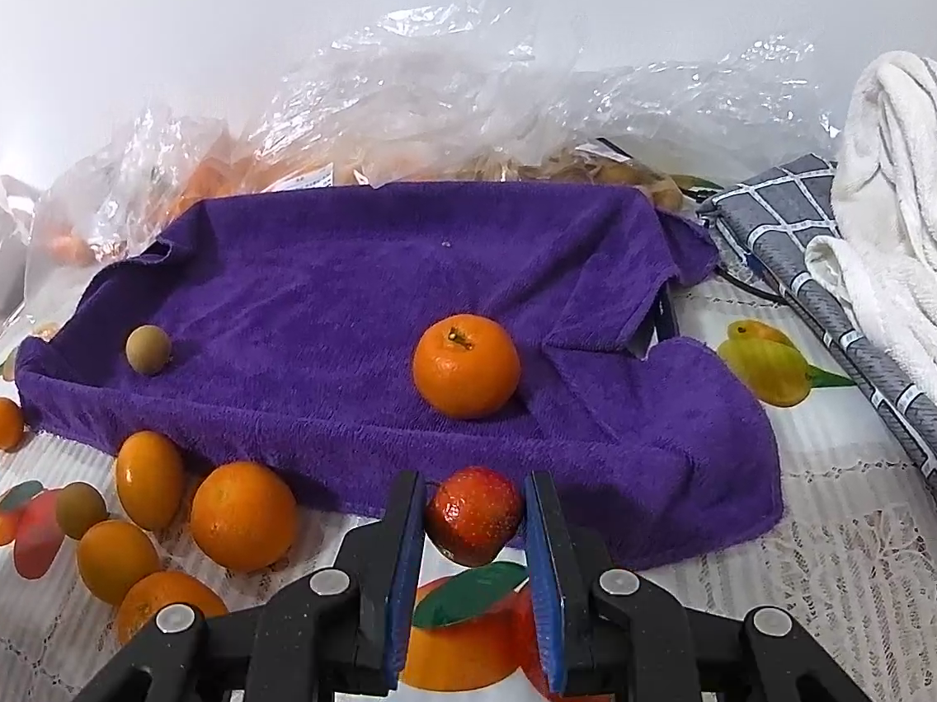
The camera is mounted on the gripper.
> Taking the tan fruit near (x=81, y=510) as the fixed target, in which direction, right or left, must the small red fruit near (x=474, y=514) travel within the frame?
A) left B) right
A) left
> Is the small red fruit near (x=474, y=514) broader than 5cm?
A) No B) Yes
A) No
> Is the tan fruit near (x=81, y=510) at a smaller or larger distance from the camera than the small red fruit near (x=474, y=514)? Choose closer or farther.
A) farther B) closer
A) farther
